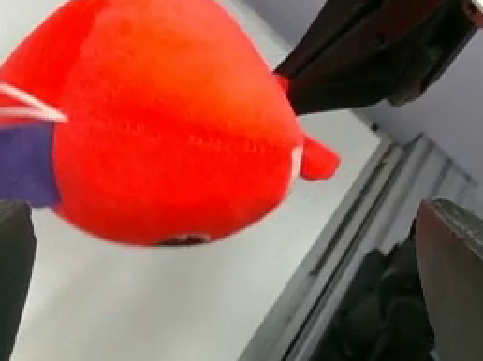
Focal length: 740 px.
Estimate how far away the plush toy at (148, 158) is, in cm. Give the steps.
True span ≈ 10.1 cm
Opposite edges: (47, 19), (207, 240)
Span in pixels = √((207 - 47)² + (240 - 19)²) = 273 px
Distance = focal length · true span / span in pixels = 740 · 10.1 / 273 = 27.4 cm
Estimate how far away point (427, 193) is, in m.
0.81
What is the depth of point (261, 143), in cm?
26.1
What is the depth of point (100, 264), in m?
0.56
